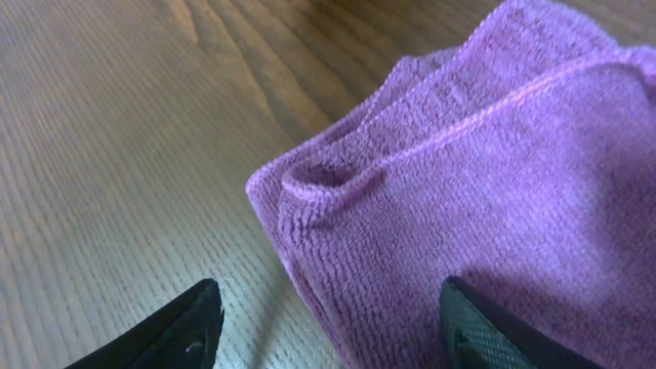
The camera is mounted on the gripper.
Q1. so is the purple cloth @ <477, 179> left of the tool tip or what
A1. No

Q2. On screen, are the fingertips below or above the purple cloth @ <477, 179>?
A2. Below

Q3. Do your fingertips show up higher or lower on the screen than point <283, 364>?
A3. Higher

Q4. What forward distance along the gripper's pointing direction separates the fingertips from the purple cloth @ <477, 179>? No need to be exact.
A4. 0.03 meters

